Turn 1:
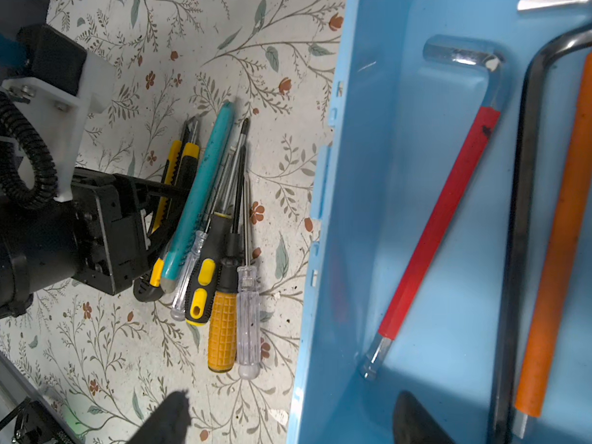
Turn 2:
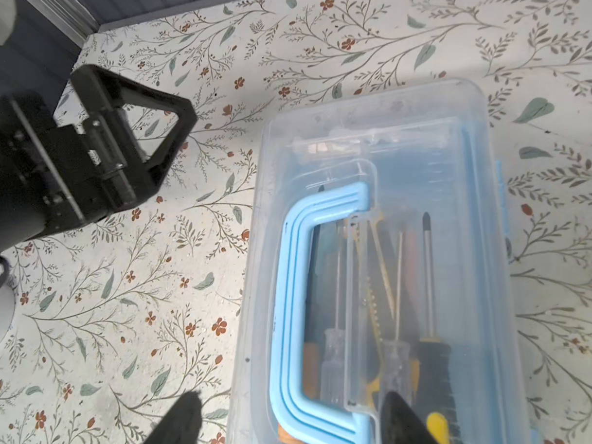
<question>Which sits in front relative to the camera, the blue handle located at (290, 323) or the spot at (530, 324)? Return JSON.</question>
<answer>{"estimate": "blue handle located at (290, 323)"}</answer>
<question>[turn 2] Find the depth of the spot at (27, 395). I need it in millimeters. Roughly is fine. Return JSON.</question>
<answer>{"estimate_mm": 399}</answer>
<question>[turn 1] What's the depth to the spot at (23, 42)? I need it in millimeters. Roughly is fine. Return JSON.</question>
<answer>{"estimate_mm": 183}</answer>
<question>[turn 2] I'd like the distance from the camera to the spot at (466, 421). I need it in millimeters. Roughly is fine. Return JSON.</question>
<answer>{"estimate_mm": 169}</answer>
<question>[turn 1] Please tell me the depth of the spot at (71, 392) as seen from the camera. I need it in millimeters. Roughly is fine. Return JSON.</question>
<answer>{"estimate_mm": 374}</answer>
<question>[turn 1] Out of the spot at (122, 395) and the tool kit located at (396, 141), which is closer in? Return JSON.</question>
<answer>{"estimate": "tool kit located at (396, 141)"}</answer>
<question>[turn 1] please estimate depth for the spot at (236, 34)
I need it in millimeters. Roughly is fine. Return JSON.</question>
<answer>{"estimate_mm": 282}</answer>
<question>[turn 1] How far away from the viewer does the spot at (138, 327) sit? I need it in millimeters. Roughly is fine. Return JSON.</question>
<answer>{"estimate_mm": 320}</answer>
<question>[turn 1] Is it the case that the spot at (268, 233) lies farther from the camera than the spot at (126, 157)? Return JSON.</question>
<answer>{"estimate": false}</answer>
